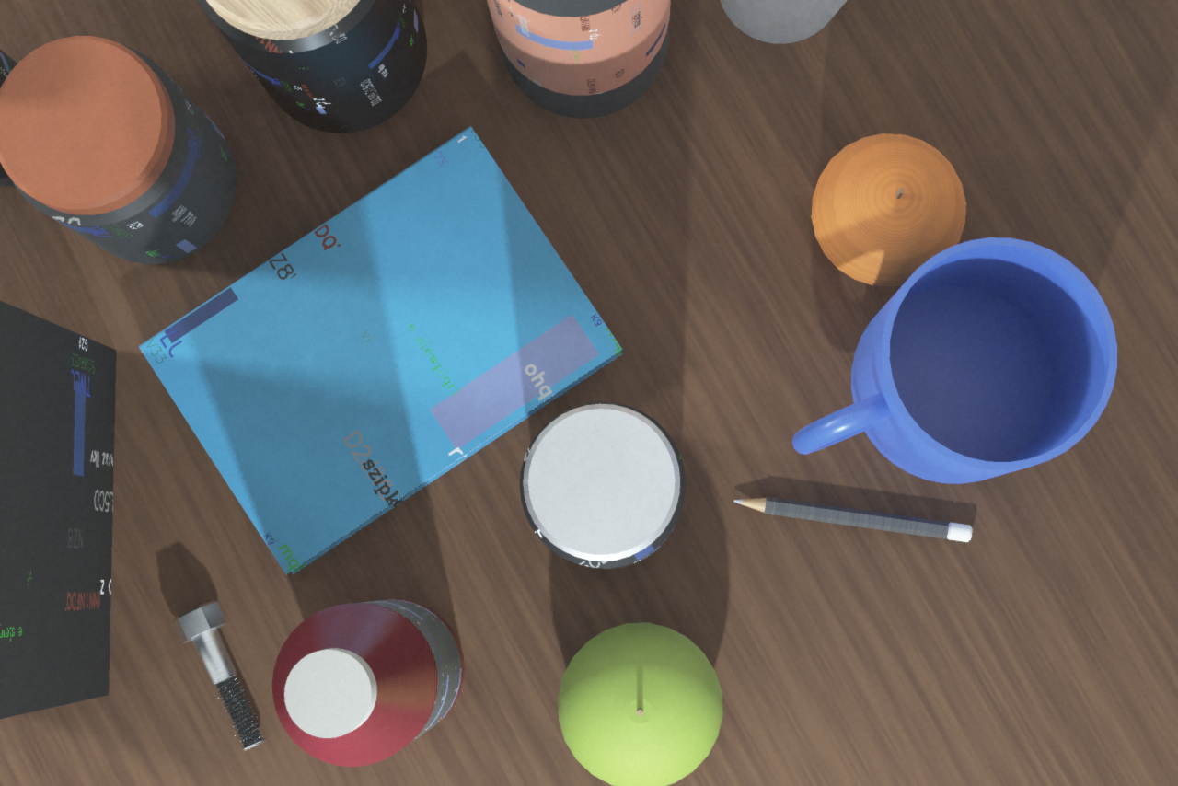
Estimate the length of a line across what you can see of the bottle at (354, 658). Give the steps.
True size: about 5.8 cm
Edge pixels: (322, 610), (410, 742)
Size in the image = sqrt((410 - 322)^2 + (742 - 610)^2) = 159 px
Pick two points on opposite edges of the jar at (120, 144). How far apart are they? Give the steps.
True size: about 7.2 cm
Edge pixels: (49, 216), (179, 86)
Size in the image = sqrt((179 - 49)^2 + (216 - 86)^2) = 184 px
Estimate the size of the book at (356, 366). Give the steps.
True size: about 17.4 cm
Edge pixels: (213, 462), (547, 239)
Size in the image = sqrt((547 - 213)^2 + (462 - 239)^2) = 402 px
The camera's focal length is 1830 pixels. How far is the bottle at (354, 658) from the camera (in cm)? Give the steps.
Distance = focal length * true size / size in the image = 1830 * 5.8 / 159 = 66.8 cm
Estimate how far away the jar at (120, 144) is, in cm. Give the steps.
Distance = focal length * true size / size in the image = 1830 * 7.2 / 184 = 71.6 cm
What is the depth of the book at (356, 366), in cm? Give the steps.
Distance = focal length * true size / size in the image = 1830 * 17.4 / 402 = 79.2 cm
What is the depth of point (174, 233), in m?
0.775
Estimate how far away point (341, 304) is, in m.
0.800
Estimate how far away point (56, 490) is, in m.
0.733
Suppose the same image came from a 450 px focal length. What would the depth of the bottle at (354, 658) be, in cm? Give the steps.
Distance = focal length * true size / size in the image = 450 * 5.8 / 159 = 16.4 cm
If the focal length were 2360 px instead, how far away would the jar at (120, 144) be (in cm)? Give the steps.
Distance = focal length * true size / size in the image = 2360 * 7.2 / 184 = 92.3 cm
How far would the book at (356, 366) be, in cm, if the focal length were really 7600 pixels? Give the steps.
Distance = focal length * true size / size in the image = 7600 * 17.4 / 402 = 329.0 cm
